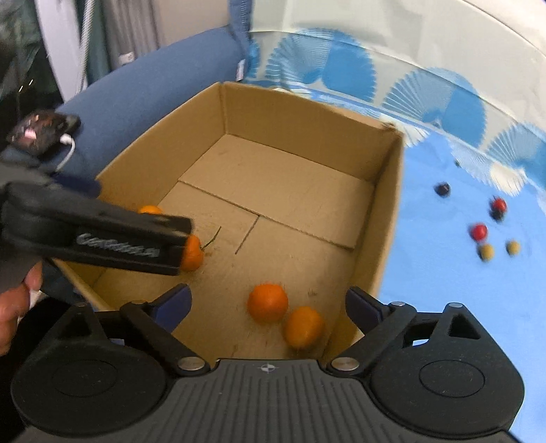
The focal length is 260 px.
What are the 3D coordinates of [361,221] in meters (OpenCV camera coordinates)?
(0.115, 0.000, 0.331)

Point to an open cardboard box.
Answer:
(386,217)

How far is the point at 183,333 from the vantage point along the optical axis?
0.240 metres

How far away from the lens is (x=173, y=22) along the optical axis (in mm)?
734

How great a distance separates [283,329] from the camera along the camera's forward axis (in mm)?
247

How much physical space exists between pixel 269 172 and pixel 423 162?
1.040 feet

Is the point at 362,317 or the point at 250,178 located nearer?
the point at 362,317

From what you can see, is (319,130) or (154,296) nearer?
(154,296)

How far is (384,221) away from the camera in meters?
0.229

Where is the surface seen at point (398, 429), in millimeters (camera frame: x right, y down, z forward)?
(24, 39, 33)

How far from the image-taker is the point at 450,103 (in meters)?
0.463

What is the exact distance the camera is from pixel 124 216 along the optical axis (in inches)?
4.06

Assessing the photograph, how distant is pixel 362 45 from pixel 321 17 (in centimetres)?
11.3

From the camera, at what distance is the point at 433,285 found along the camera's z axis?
303 mm

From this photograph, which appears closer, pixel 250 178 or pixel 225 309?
pixel 225 309

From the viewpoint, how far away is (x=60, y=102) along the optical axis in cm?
72.8

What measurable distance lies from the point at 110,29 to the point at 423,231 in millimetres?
956

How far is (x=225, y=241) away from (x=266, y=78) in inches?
18.39
